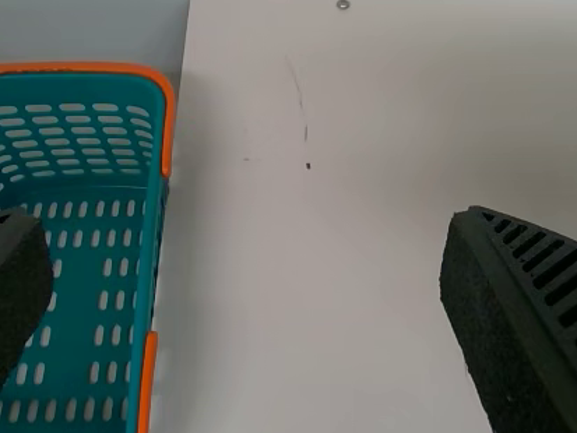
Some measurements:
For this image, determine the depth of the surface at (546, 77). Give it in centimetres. 54 cm
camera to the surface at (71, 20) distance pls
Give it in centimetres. 62 cm
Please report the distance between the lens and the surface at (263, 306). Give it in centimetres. 44 cm
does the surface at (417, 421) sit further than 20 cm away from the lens yes
